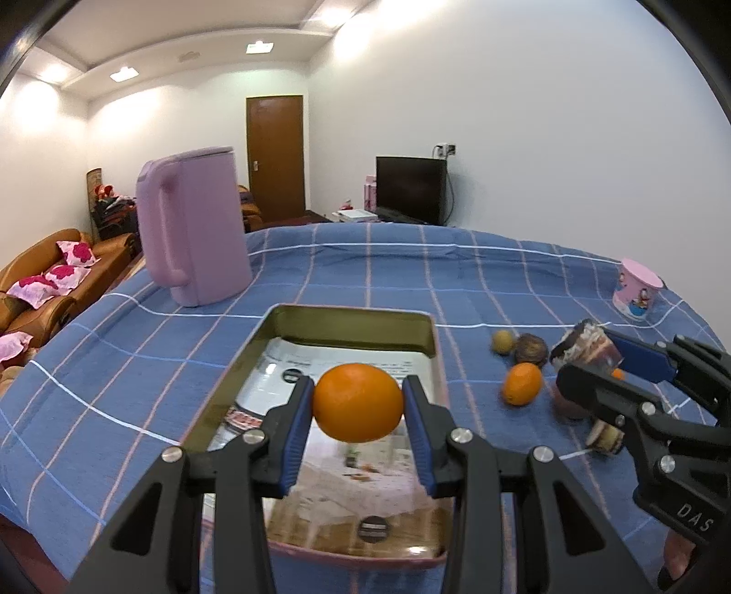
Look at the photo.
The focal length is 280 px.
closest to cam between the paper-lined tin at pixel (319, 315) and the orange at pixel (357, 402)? The orange
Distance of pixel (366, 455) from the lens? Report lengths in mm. 170 mm
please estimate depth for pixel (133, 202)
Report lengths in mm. 2627 mm
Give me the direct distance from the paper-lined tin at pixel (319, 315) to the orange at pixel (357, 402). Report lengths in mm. 163 mm
